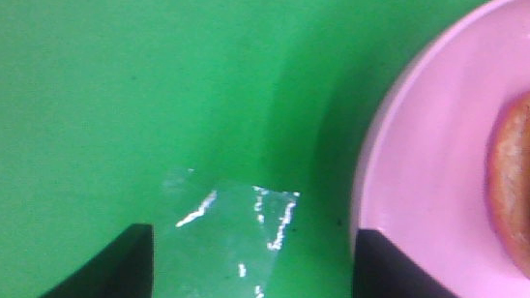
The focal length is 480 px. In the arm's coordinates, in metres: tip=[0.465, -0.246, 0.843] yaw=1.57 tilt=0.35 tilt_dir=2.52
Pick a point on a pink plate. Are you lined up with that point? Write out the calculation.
Pink plate: at (423, 182)
Going straight down, the gripper lands at: (210, 189)
Offset right in the picture ≈ 0.092 m
Offset up in the picture ≈ 0.004 m
Picture right, in the arm's axes = (cos(yaw), sin(yaw)) = (cos(1.57), sin(1.57)) = (0.001, 1.000)
Picture up, in the arm's axes = (-sin(yaw), cos(yaw)) = (-1.000, 0.001)
Move = offset right · picture right + offset up · picture up = 0.092 · (0.001, 1.000) + 0.004 · (-1.000, 0.001) = (-0.004, 0.092) m
Goal = tip + move = (0.465, -0.246) + (-0.004, 0.092) = (0.461, -0.154) m
Distance to move = √((-0.004)² + 0.092²) = 0.092 m
Lined up (within 0.02 m)? 0.092 ≥ 0.02, so no
